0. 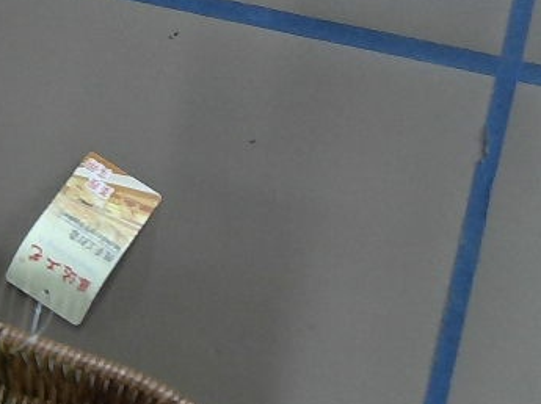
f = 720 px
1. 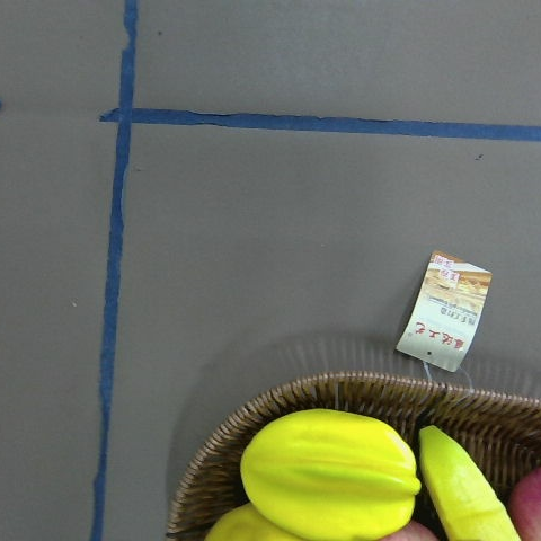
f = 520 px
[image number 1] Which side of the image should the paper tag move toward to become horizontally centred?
left
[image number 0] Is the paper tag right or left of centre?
left
